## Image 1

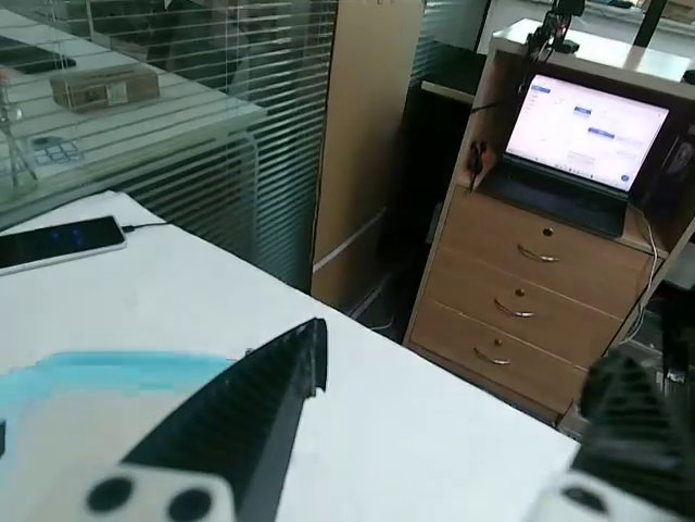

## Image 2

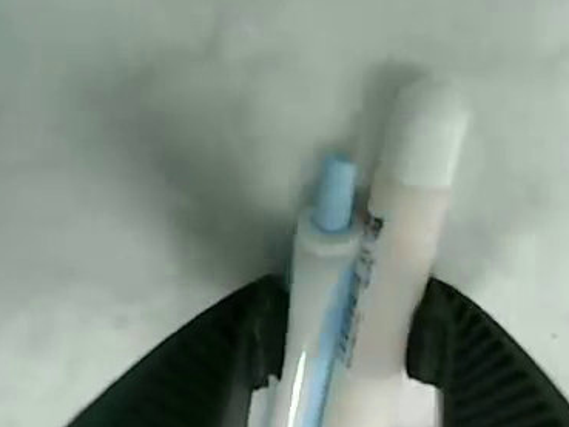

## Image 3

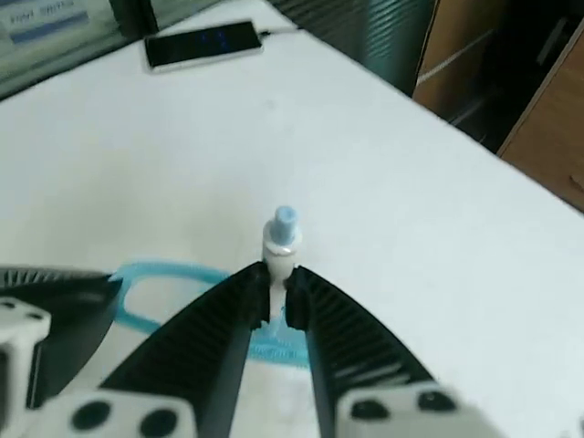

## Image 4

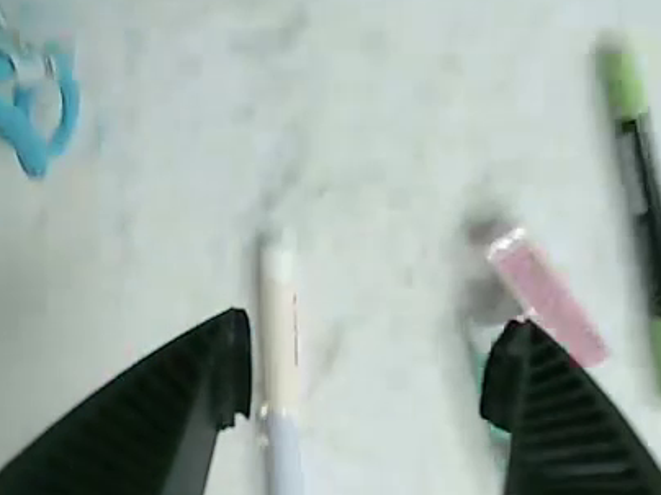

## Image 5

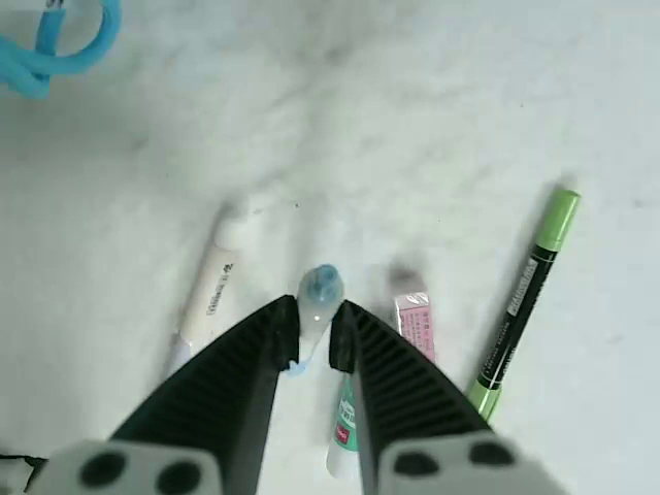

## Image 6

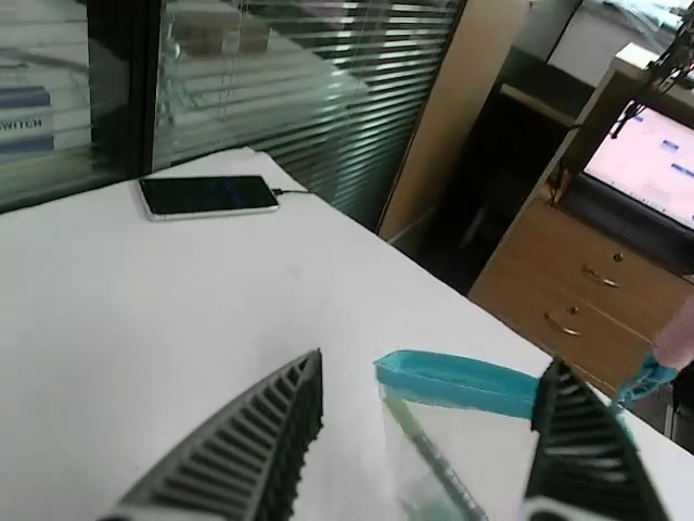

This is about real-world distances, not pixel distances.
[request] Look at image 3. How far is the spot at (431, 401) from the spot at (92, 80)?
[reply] Looks like 0.6m.
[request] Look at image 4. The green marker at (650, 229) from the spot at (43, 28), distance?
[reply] Straight line: 0.2m.
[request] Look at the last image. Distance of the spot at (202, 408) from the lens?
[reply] It's roughly 0.4m from the lens.
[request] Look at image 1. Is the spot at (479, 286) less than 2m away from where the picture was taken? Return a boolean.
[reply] True
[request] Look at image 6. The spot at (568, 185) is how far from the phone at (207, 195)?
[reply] Approximately 1.0m.
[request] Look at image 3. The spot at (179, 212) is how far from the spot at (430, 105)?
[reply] 1.2m or so.
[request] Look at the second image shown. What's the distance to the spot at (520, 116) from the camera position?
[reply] 0.1m, roughly.
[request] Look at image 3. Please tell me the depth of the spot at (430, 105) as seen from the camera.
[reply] 1.4m or so.
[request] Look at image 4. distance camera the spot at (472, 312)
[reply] Depth: 0.3m.
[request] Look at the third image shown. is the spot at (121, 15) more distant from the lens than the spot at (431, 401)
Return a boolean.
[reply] True
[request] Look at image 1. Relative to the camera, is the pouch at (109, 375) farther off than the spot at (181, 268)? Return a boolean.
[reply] False
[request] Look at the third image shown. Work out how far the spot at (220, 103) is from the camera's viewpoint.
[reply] Roughly 0.5m from the viewpoint.
